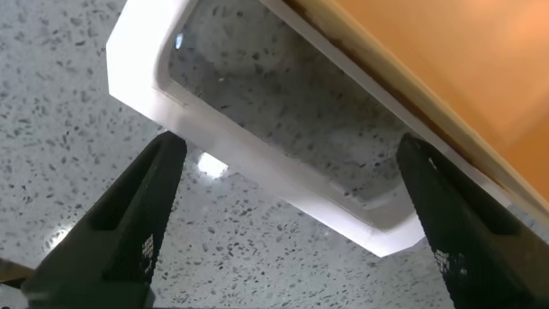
Measured in 3D, the distance from the point at (x=355, y=194) to the point at (x=201, y=171) is eighty-four millimetres.
Given the point at (x=290, y=24) and the point at (x=361, y=140), the farther one from the lens is the point at (x=361, y=140).
As far as I can tell, the point at (x=4, y=104) is one hundred twenty-three millimetres from the camera.
